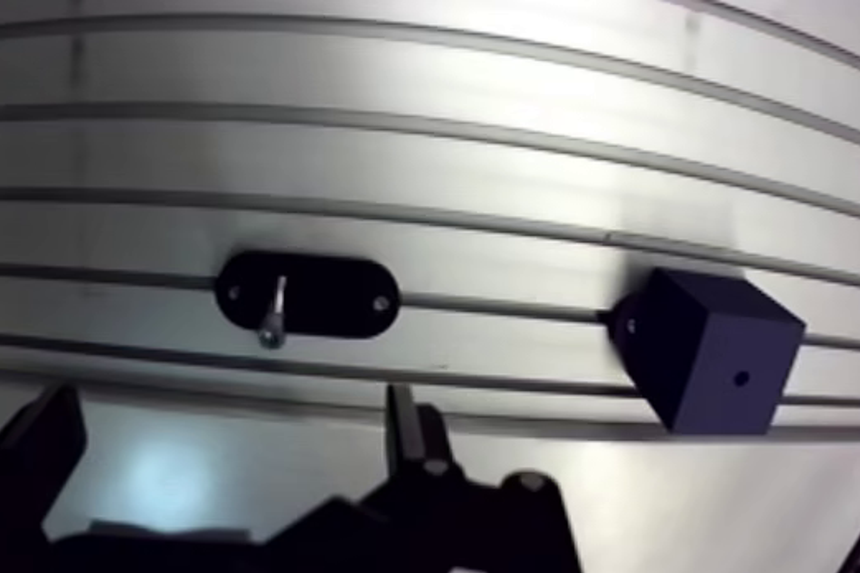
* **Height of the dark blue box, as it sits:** 6.7cm.
